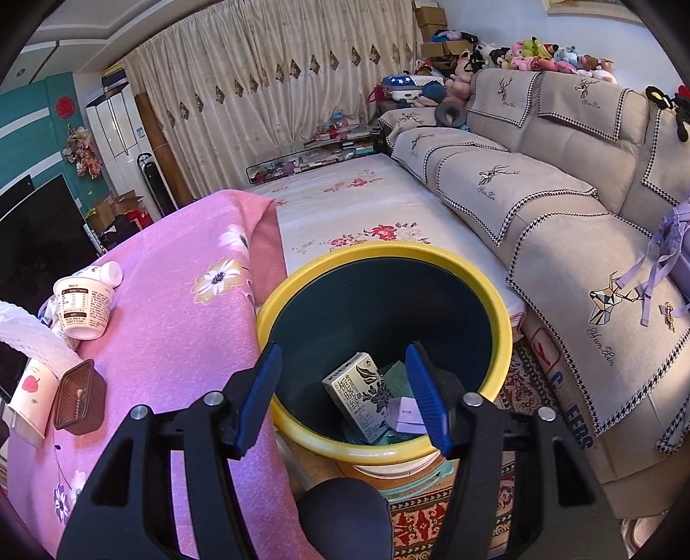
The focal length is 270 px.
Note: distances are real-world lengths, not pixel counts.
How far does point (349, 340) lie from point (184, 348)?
0.228 metres

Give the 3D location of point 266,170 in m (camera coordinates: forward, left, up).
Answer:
(2.318, 0.728, 1.068)

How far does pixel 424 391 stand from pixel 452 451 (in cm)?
3.1

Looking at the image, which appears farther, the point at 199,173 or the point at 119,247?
the point at 199,173

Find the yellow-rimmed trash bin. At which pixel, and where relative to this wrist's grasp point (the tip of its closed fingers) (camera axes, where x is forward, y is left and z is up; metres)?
(301,284), offset (0.165, 0.046, 0.034)

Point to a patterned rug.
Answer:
(431, 517)

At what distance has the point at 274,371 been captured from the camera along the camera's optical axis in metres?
0.107

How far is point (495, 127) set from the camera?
4.207 ft

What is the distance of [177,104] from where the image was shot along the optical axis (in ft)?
6.172

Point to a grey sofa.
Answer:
(560, 181)

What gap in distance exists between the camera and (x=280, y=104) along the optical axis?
2.206m

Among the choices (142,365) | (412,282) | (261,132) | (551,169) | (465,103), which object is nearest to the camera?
(142,365)

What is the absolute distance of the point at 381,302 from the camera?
1.107 ft

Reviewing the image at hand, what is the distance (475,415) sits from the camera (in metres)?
0.066

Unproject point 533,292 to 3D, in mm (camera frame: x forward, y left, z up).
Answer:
(646, -575, -32)

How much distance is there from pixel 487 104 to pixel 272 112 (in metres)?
2.031

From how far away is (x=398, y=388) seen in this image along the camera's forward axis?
37.2cm

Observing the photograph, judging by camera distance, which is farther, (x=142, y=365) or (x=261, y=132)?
(x=261, y=132)

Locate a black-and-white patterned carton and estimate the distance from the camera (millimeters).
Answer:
(355,398), 337 millimeters

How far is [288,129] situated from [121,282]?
2.646 meters

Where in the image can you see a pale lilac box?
(405, 415)

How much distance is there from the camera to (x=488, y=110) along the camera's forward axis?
1300 millimetres
